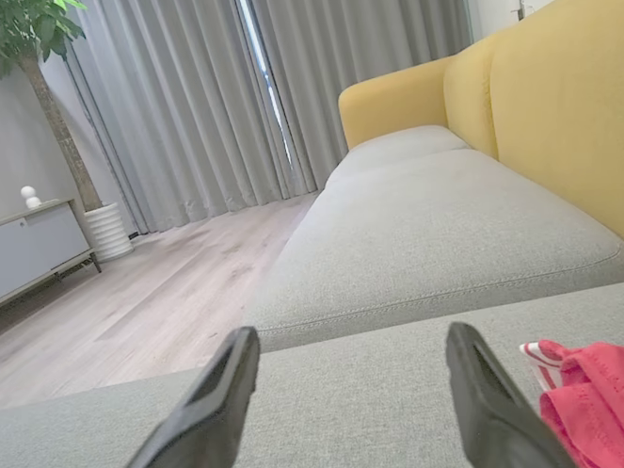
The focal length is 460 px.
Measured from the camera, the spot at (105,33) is 377cm away.
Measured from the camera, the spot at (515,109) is 121cm away.
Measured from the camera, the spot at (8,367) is 182cm away.
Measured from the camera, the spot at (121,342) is 172cm away.
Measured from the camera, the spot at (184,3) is 364cm away.
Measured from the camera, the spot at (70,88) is 381cm away.
